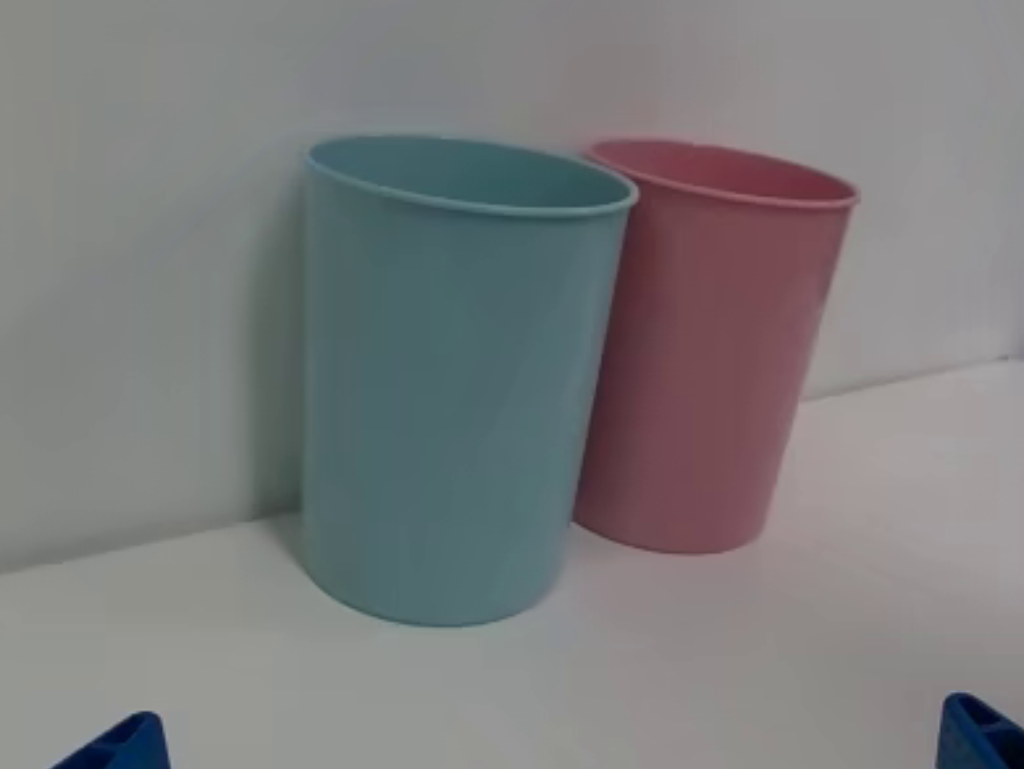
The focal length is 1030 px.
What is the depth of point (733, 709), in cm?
51.2
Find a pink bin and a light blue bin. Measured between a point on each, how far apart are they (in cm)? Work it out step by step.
Pink bin: pixel (723, 290), depth ≈ 56.5 cm
Light blue bin: pixel (450, 337), depth ≈ 46.8 cm
Gap in the image plane ≈ 14.3 cm
Depth gap = 56.5 − 46.8 = 9.7 cm
Distance = √(gap in the image plane² + depth gap²) = √(14.3² + 9.7²) = 17.3 cm
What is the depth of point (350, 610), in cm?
54.3
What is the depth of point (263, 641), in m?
0.51
